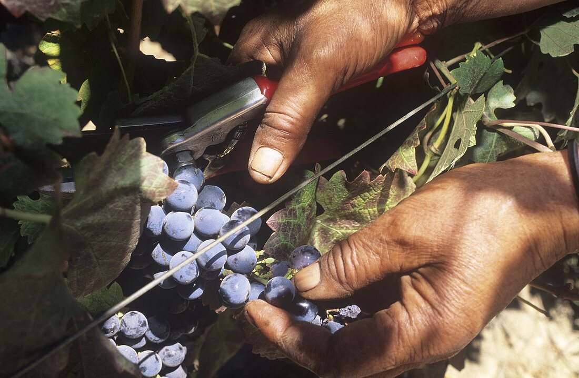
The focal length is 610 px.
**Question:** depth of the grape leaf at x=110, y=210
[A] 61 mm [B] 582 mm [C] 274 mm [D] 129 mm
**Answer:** [C]

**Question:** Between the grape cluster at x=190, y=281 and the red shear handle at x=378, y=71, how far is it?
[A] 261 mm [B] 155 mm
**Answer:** [B]

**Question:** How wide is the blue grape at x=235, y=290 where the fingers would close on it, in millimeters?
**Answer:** 15 mm

